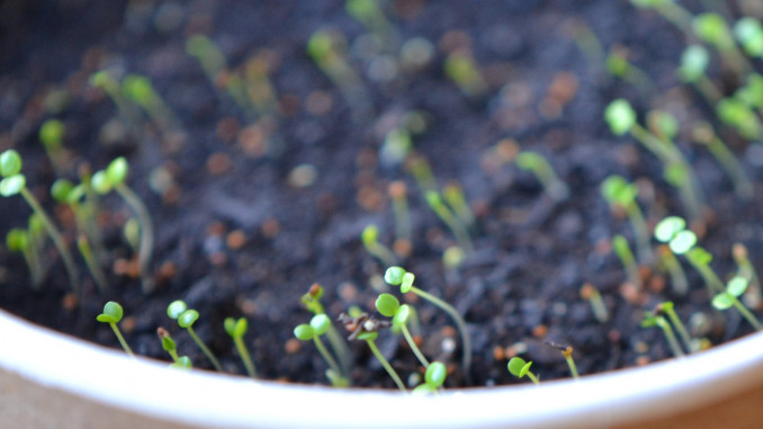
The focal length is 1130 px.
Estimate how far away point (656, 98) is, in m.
0.327
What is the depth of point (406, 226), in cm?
29.2
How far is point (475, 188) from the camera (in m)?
0.304
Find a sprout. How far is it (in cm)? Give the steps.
Position in the image: (113, 321)
Opposite edges: (106, 303), (131, 356)
Size in pixels = sqrt((131 - 106)^2 + (356 - 303)^2) = 59 px
True size ≈ 1.2 cm
Depth = focal length * true size / size in pixels = 1130 * 1.2 / 59 = 23.0 cm
